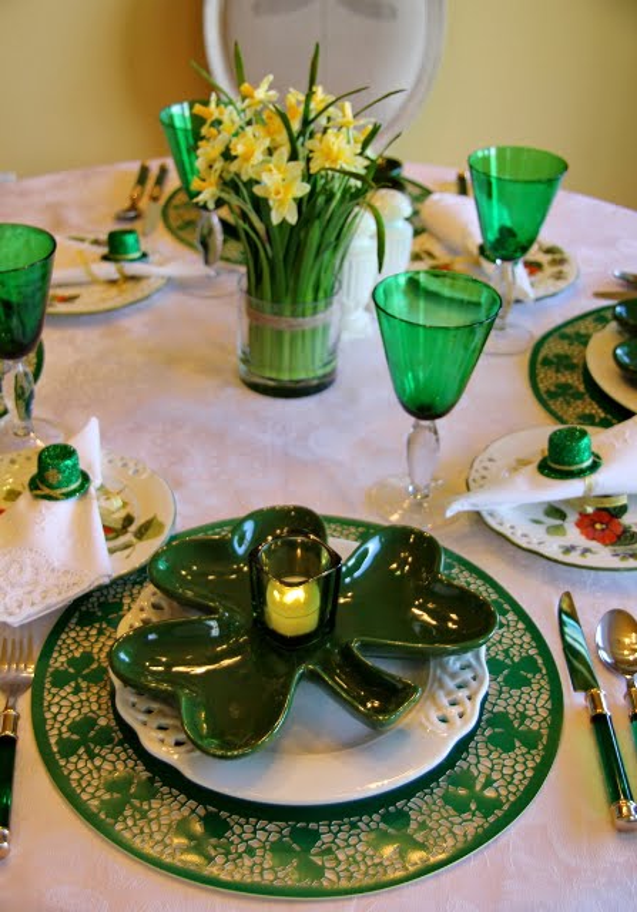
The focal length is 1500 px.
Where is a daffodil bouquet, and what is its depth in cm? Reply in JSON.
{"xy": [287, 180], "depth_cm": 121.5}
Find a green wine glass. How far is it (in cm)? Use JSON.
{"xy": [428, 375], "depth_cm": 115.8}
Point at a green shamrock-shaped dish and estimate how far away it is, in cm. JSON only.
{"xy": [270, 669], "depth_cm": 98.9}
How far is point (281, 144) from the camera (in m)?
1.238
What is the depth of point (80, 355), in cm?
143.3
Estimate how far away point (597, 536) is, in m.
1.155
